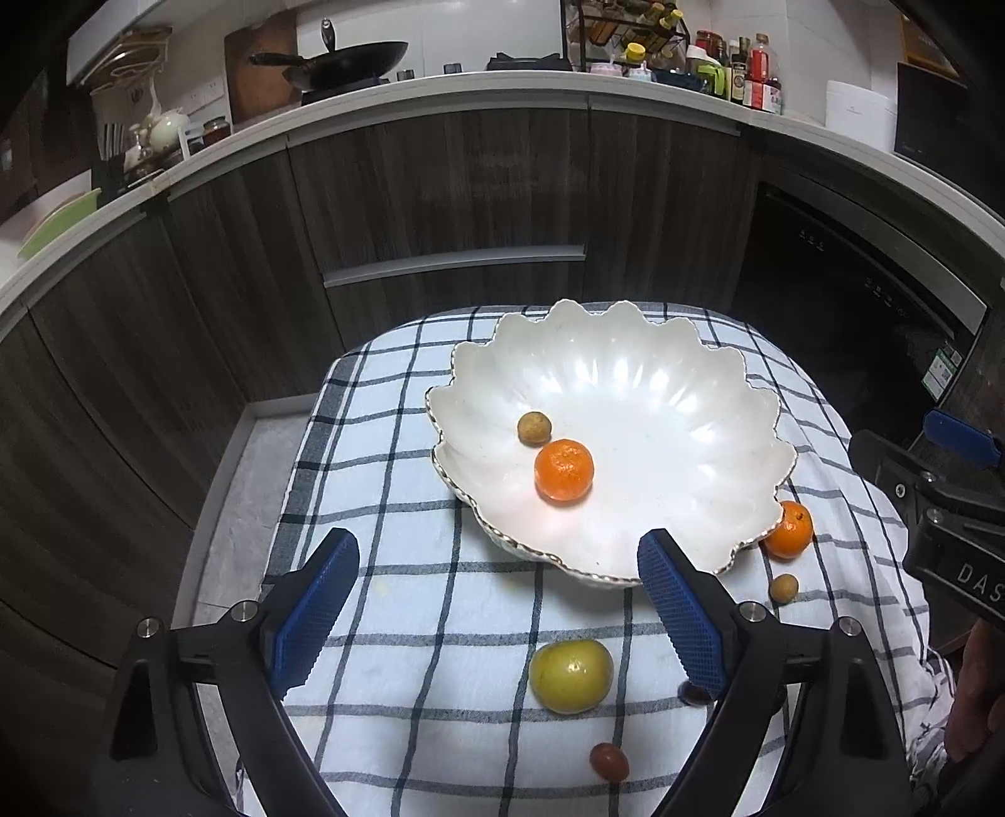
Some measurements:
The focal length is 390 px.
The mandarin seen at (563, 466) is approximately 1.7 in in width.
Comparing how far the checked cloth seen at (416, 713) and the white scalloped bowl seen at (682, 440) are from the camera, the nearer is the checked cloth.
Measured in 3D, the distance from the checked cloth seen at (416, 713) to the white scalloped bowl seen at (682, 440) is 11.8 in.
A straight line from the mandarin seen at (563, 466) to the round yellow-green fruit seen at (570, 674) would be 5.5 in long.
